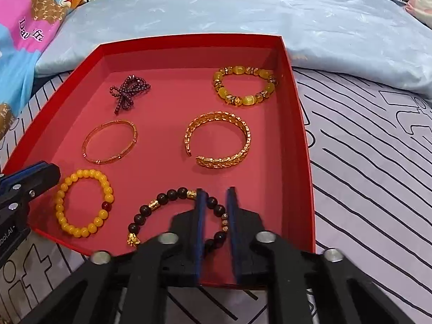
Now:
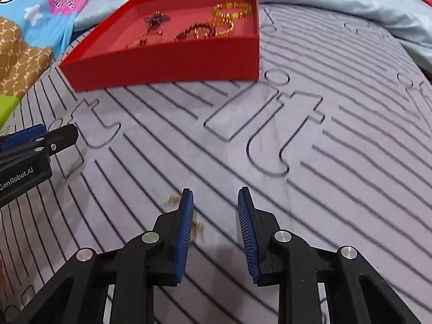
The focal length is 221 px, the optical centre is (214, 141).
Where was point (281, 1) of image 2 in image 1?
[314, 67]
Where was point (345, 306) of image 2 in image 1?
on the gripper
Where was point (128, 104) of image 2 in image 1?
hidden
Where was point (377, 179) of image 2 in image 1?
out of view
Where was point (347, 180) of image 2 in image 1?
out of view
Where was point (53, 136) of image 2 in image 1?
moved
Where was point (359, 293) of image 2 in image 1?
on the gripper
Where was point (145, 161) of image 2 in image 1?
out of view
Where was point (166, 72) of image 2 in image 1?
hidden
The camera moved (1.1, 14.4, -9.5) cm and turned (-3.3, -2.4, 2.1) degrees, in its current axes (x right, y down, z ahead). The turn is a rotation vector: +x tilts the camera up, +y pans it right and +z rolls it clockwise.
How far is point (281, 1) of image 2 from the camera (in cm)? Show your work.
In image 1: (314, 67)
Lens distortion: too large to triangulate
Estimated depth ≈ 32.8 cm
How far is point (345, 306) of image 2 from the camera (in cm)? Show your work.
In image 1: it moves with the camera, so can't triangulate
Estimated depth ≈ 4.5 cm
